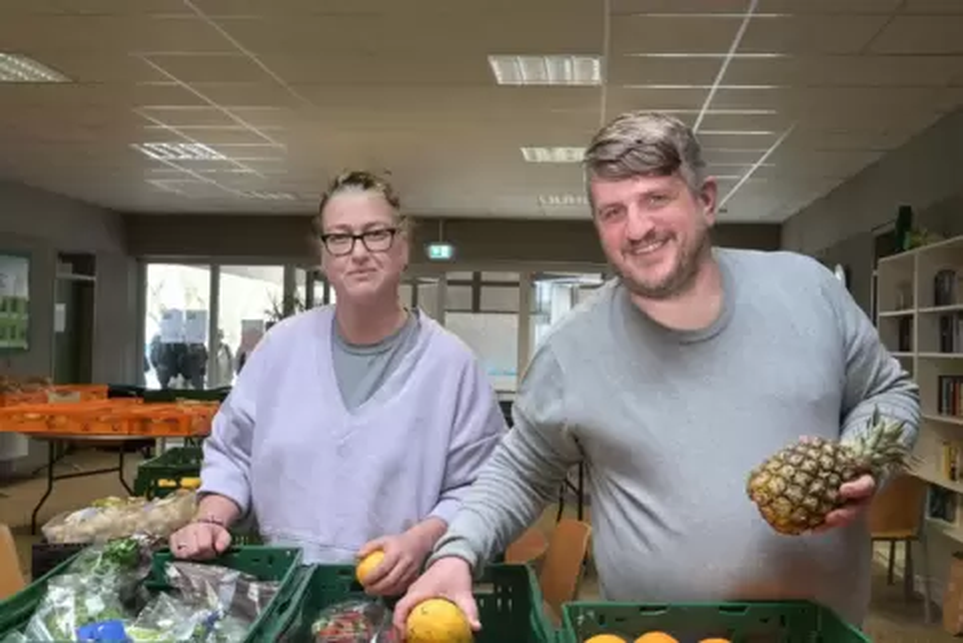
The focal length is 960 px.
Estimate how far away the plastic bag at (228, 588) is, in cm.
140.6
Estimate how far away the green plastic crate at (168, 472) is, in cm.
334.6
